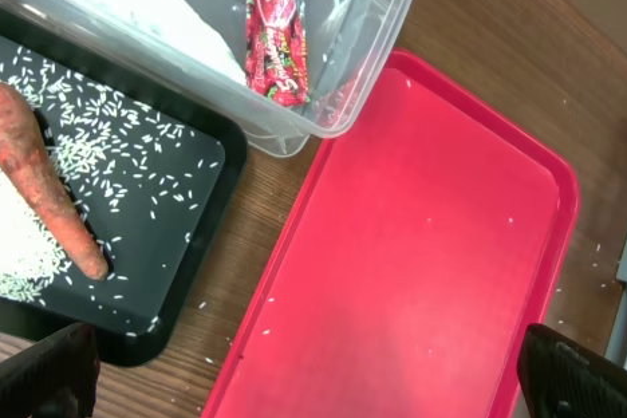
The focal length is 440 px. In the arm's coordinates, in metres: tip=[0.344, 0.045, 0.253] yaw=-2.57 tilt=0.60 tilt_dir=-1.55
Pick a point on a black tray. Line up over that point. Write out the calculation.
Black tray: pixel (14, 318)
Spot straight below the gripper: (197, 251)
Error right in the picture ≈ -0.121 m
Error up in the picture ≈ -0.044 m
Picture right, in the arm's axes = (cos(yaw), sin(yaw)) = (cos(-2.57), sin(-2.57)) = (-0.841, -0.541)
Picture up, in the arm's axes = (-sin(yaw), cos(yaw)) = (0.541, -0.841)
Move = error right × picture right + error up × picture up = -0.121 × (-0.841, -0.541) + (-0.044) × (0.541, -0.841) = (0.078, 0.102) m
Target = tip + move = (0.344, 0.045) + (0.078, 0.102) = (0.422, 0.147) m
Distance to move = √(0.078² + 0.102²) = 0.128 m
Lined up to begin with (within 0.02 m)? 0.128 ≥ 0.02, so no
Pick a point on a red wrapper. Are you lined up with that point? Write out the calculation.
Red wrapper: pixel (276, 59)
Spot straight below the gripper: (197, 251)
Error right in the picture ≈ 0.059 m
Error up in the picture ≈ 0.155 m
Picture right, in the arm's axes = (cos(yaw), sin(yaw)) = (cos(-2.57), sin(-2.57)) = (-0.841, -0.541)
Picture up, in the arm's axes = (-sin(yaw), cos(yaw)) = (0.541, -0.841)
Move = error right × picture right + error up × picture up = 0.059 × (-0.841, -0.541) + 0.155 × (0.541, -0.841) = (0.034, -0.162) m
Target = tip + move = (0.344, 0.045) + (0.034, -0.162) = (0.378, -0.117) m
Distance to move = √(0.034² + (-0.162)²) = 0.166 m
Lined up (within 0.02 m)? 0.166 ≥ 0.02, so no
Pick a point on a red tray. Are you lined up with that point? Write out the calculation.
Red tray: pixel (407, 284)
Spot straight below the gripper: (197, 251)
Error right in the picture ≈ 0.196 m
Error up in the picture ≈ -0.037 m
Picture right, in the arm's axes = (cos(yaw), sin(yaw)) = (cos(-2.57), sin(-2.57)) = (-0.841, -0.541)
Picture up, in the arm's axes = (-sin(yaw), cos(yaw)) = (0.541, -0.841)
Move = error right × picture right + error up × picture up = 0.196 × (-0.841, -0.541) + (-0.037) × (0.541, -0.841) = (-0.185, -0.075) m
Target = tip + move = (0.344, 0.045) + (-0.185, -0.075) = (0.159, -0.030) m
Distance to move = √((-0.185)² + (-0.075)²) = 0.200 m
Lined up (within 0.02 m)? 0.200 ≥ 0.02, so no
